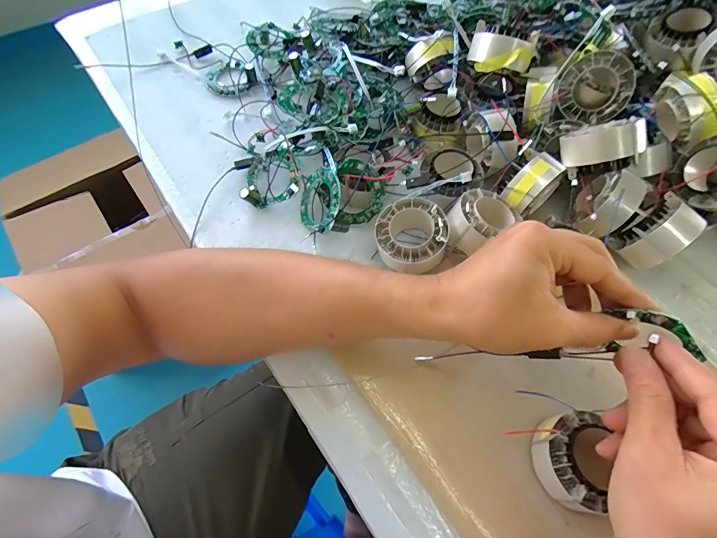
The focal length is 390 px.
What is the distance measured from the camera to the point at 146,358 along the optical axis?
318 millimetres

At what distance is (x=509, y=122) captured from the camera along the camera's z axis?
0.372 meters

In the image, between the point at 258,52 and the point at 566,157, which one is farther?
the point at 258,52

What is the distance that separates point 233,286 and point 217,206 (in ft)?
0.495

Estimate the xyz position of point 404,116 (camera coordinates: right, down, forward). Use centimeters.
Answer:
(5.1, -17.1, 43.3)

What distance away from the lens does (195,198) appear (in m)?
0.405

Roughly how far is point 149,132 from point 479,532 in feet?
1.678

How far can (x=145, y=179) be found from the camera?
46.47 inches

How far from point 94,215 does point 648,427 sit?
1.323m

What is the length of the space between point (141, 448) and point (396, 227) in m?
0.387

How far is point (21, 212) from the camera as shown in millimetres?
1009

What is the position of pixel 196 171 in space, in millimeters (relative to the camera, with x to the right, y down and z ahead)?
(-180, -108, 429)

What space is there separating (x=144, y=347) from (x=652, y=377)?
0.357 metres

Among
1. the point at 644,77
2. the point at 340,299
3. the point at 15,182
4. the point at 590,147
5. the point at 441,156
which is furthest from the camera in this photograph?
the point at 15,182

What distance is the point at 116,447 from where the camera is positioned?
1.529ft

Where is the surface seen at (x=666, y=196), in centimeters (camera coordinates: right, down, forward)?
(28.4, -6.7, 35.5)

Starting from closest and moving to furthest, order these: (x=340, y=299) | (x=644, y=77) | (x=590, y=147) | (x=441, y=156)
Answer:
1. (x=340, y=299)
2. (x=590, y=147)
3. (x=441, y=156)
4. (x=644, y=77)

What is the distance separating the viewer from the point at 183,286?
29.4cm

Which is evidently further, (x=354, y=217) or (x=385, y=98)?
(x=385, y=98)

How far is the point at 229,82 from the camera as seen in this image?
1.591ft

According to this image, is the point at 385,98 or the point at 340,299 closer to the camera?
the point at 340,299

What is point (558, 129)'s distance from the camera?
1.306ft

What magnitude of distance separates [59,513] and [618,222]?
50.3cm
